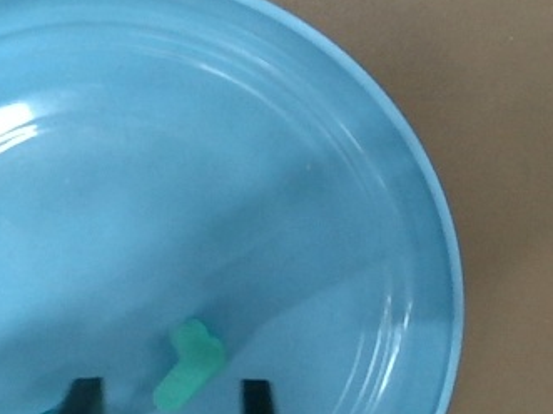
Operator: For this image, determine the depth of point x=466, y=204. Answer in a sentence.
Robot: The depth of point x=466, y=204 is 20.7 cm.
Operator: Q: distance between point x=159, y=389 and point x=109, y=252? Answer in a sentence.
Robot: The straight-line distance between point x=159, y=389 and point x=109, y=252 is 4.4 cm.
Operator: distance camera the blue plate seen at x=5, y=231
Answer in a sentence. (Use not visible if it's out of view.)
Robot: The blue plate seen at x=5, y=231 lies at roughly 17.4 cm from the camera.
